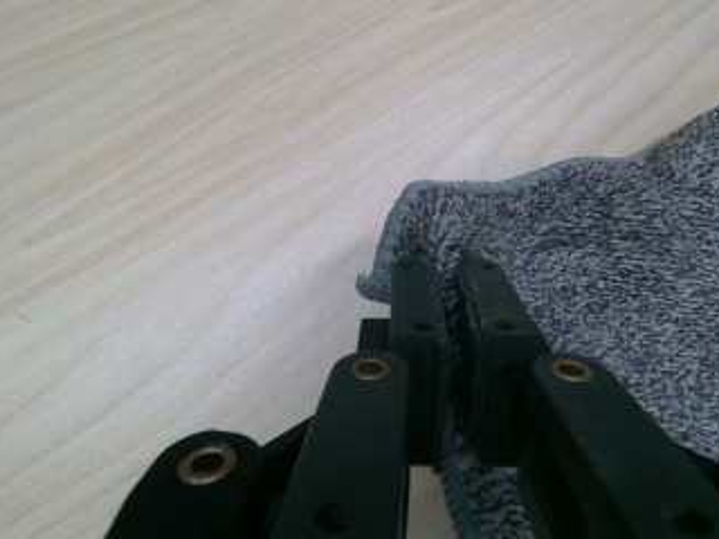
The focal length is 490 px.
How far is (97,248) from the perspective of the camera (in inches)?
6.87

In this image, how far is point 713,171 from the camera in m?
0.15

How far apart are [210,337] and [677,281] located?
143 mm

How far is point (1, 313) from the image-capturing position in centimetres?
16.9

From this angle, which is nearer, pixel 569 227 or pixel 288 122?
pixel 569 227

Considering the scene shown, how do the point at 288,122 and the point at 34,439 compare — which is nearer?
the point at 34,439

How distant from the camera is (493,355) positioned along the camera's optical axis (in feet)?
0.25

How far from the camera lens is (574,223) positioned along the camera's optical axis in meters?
0.14

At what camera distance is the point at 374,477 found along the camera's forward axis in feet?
0.17

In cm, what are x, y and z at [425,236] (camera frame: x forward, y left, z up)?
(12.3, -1.7, 0.8)

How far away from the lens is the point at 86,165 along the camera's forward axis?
0.618ft

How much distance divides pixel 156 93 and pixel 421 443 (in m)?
0.18

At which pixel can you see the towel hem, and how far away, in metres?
(419,207), 0.123 metres

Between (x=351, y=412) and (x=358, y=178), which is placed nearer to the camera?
(x=351, y=412)

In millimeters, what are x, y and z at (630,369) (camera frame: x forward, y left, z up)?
(123, -72, -27)

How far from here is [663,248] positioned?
14.0 cm

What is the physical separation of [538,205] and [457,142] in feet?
0.16

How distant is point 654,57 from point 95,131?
219 millimetres
